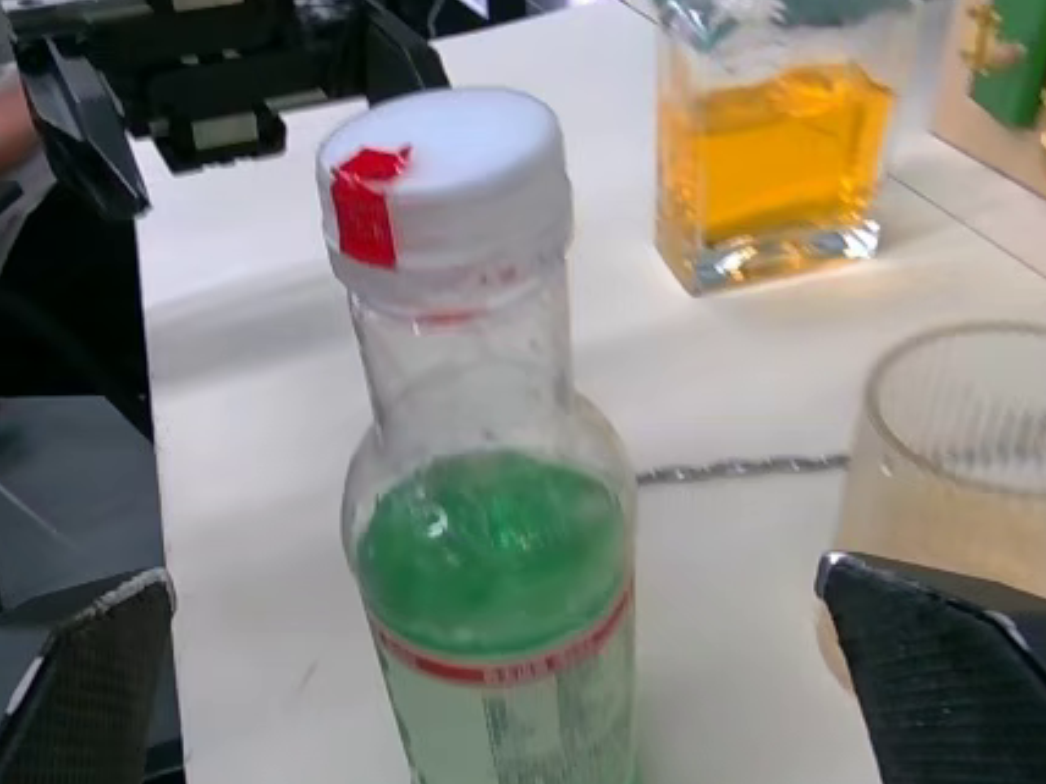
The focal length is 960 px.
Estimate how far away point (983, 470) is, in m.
0.27
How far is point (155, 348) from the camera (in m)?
0.47
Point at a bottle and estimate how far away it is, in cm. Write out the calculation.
Location: (507, 655)
Edge pixels: (343, 502), (633, 480)
Apparent span = sqrt((633 - 343)^2 + (502 - 480)^2) = 291 px
Real span: about 5.7 cm
Distance from the camera = focal length * real span / apparent span = 960 * 5.7 / 291 = 18.8 cm
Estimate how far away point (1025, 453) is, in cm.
26.1
